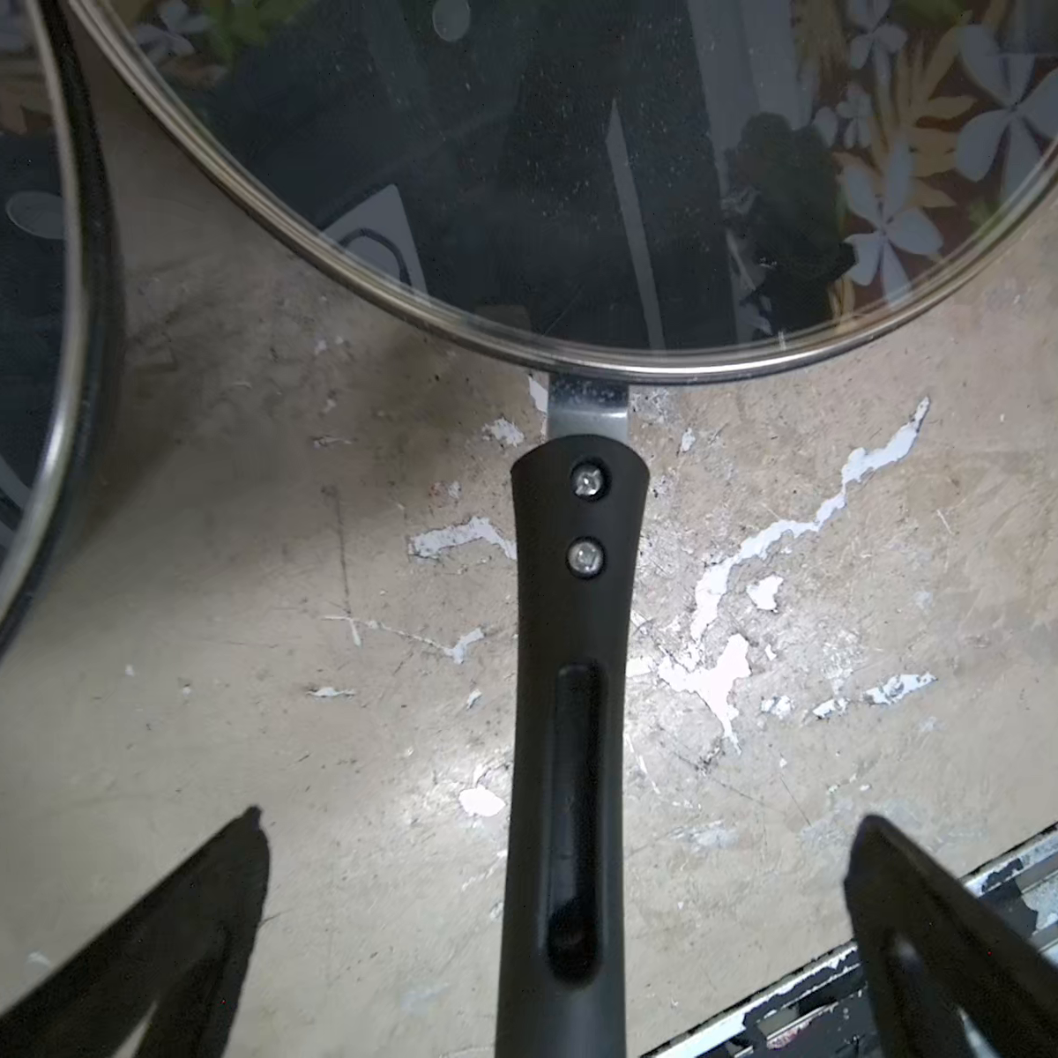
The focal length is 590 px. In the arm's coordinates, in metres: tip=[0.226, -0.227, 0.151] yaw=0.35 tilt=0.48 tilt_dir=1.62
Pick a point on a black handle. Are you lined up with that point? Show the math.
Black handle: pixel (571, 686)
Where the gripper would land: (536, 753)
Gap right in the image ≈ 0.008 m
Gap up in the image ≈ 0.014 m
Image right, in the arm's axes = (cos(yaw), sin(yaw)) = (cos(0.35), sin(0.35)) = (0.939, 0.343)
Image up, in the arm's axes = (-sin(yaw), cos(yaw)) = (-0.343, 0.939)
Move = gap right × image right + gap up × image up = 0.008 × (0.939, 0.343) + 0.014 × (-0.343, 0.939) = (0.003, 0.016) m
Goal = tip + move = (0.226, -0.227) + (0.003, 0.016) = (0.229, -0.211) m
Distance to move = √(0.003² + 0.016²) = 0.016 m
Lined up (within 0.02 m)? 0.016 < 0.02, so yes
